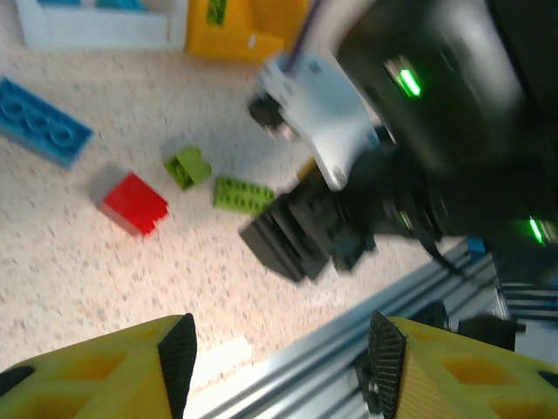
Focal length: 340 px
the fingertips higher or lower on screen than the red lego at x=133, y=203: lower
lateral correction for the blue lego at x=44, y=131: left: 17.1 centimetres
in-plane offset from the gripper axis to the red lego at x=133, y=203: left: 11.4 centimetres, down: 4.0 centimetres
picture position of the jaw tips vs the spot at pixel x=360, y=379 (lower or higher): higher
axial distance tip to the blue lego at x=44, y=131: 16.6 centimetres
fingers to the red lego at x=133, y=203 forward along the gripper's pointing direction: 16.0 centimetres
